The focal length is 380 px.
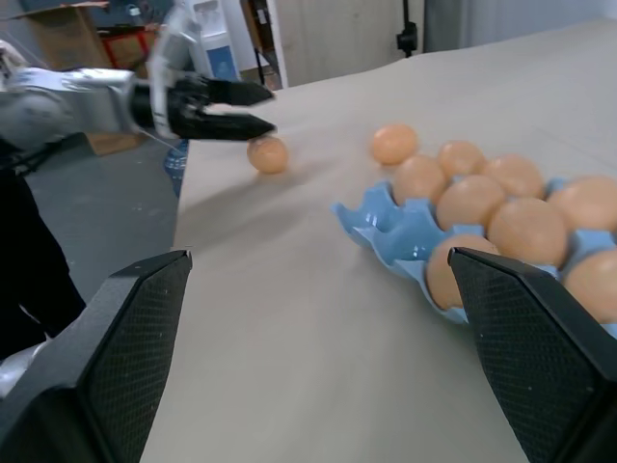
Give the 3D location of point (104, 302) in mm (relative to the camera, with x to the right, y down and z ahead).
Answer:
(-35, 13, 68)

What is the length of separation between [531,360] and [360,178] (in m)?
0.339

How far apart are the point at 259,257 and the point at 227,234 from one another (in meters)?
0.054

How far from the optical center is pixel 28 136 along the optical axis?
35.7cm

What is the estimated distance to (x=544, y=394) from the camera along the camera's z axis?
0.213ft

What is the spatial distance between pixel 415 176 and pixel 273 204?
0.494ft

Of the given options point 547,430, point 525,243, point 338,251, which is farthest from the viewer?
point 338,251

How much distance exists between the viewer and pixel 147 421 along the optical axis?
2.84 inches

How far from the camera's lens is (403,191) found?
0.963ft

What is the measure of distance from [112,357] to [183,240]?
311mm

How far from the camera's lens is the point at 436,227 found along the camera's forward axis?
0.255m

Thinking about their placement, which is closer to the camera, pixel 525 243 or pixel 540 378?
pixel 540 378

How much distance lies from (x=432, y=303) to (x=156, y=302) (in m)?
0.172

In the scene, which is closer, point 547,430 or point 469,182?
point 547,430

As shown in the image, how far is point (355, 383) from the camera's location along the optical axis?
0.209m

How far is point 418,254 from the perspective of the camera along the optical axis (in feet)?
0.861

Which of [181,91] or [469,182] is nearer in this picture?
[469,182]

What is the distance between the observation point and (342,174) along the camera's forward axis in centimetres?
41.1

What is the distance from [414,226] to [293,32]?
1034mm

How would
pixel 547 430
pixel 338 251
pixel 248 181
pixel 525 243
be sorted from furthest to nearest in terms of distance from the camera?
pixel 248 181
pixel 338 251
pixel 525 243
pixel 547 430

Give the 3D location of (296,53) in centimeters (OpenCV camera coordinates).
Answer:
(-1.8, -54.1, 115.1)

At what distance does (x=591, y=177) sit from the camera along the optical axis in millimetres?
239

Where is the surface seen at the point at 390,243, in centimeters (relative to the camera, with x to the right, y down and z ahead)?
(6.1, 0.8, 26.4)
